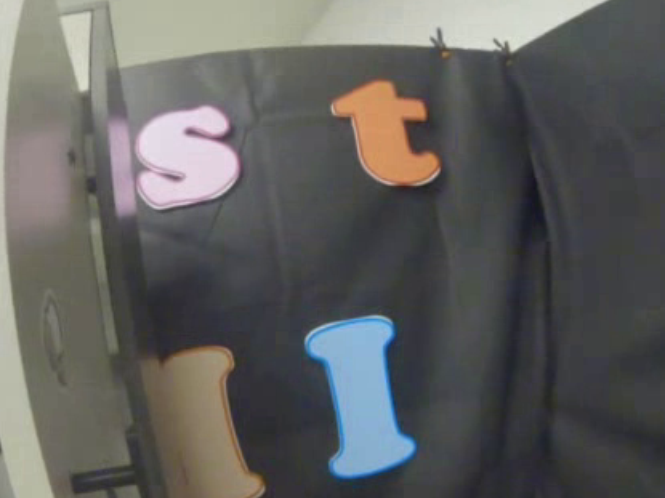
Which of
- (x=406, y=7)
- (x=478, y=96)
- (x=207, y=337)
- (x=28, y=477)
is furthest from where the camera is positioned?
(x=406, y=7)

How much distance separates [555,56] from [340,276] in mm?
606

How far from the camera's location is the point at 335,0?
2.081m

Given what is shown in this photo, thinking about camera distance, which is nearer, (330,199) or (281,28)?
(330,199)

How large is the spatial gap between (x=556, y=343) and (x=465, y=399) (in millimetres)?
183

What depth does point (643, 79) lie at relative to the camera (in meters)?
0.638

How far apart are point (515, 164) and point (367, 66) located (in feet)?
1.014

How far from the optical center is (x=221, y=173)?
28.42 inches

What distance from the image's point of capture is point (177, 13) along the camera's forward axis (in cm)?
196.6

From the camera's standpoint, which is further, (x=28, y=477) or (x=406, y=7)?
(x=406, y=7)

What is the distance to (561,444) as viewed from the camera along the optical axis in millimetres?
657

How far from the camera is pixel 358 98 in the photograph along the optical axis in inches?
32.16

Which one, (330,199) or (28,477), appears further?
(330,199)

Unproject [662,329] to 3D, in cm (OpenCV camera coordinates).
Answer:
(42.1, 8.5, 55.5)

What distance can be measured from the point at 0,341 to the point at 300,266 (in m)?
0.573

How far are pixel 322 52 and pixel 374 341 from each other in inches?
22.47

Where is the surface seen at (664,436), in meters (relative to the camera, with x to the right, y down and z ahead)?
(0.425, 0.231, 0.510)

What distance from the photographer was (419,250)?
0.739 meters

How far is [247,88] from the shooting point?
0.786 m

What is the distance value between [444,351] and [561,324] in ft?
0.641

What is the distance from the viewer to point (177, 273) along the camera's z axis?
0.652 meters

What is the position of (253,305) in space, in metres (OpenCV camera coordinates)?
(-0.102, 0.081, 0.659)

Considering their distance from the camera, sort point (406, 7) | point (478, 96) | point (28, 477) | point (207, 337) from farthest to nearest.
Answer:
point (406, 7)
point (478, 96)
point (207, 337)
point (28, 477)
